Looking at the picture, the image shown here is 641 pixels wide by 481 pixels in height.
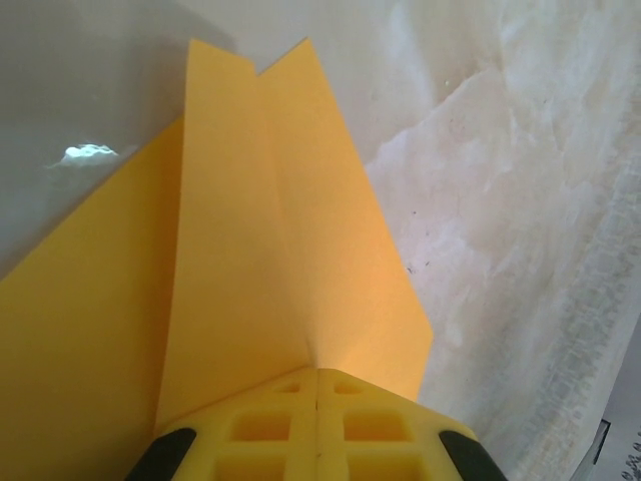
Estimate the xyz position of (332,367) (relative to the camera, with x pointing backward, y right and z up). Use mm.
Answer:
(-94, 4, -29)

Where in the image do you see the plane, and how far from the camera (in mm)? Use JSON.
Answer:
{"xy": [270, 251], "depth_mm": 70}

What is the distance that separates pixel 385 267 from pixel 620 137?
0.191m

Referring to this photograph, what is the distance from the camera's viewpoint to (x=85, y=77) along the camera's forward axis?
48mm

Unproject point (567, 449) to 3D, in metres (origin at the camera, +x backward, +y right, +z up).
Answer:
(-0.412, 0.268, -0.217)

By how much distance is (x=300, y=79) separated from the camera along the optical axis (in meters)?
0.067

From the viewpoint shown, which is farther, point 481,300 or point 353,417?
point 481,300

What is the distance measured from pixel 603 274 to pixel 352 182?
280mm

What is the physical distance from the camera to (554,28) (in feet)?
0.400

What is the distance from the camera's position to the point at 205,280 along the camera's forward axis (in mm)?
63

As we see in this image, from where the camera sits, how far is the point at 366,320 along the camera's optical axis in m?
0.097

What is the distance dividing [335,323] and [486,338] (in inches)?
3.97

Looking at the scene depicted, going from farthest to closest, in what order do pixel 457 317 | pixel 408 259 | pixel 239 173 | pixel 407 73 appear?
1. pixel 457 317
2. pixel 408 259
3. pixel 407 73
4. pixel 239 173

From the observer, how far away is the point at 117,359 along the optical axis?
0.058m

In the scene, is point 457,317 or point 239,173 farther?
point 457,317

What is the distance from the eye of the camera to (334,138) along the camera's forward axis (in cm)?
7.3

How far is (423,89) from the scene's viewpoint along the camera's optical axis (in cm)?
8.9

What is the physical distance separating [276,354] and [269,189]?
0.034 metres
